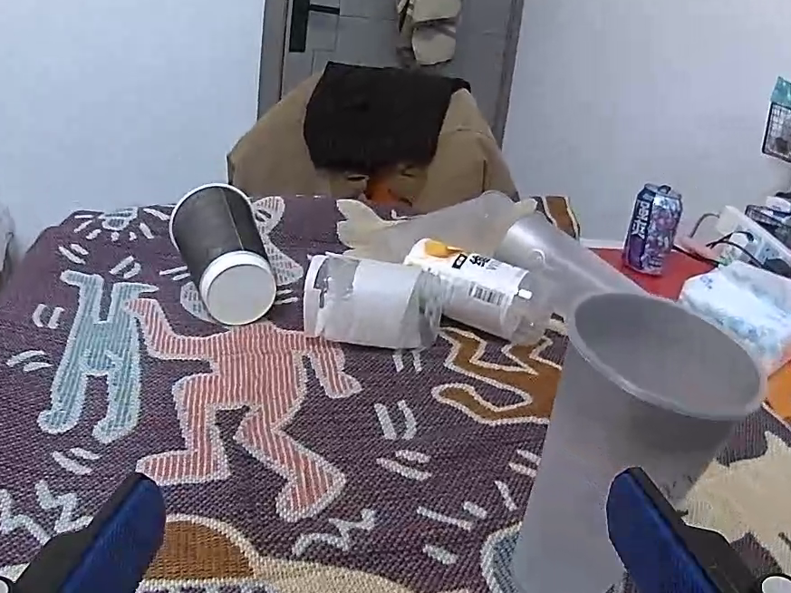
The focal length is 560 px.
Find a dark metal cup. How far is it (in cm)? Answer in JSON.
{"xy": [226, 260], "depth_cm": 42.9}
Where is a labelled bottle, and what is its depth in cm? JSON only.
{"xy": [474, 282], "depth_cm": 46.3}
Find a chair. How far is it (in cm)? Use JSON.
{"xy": [274, 155], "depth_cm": 111.8}
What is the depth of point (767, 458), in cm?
35.9
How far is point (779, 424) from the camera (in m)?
0.390
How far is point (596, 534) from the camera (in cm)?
20.9
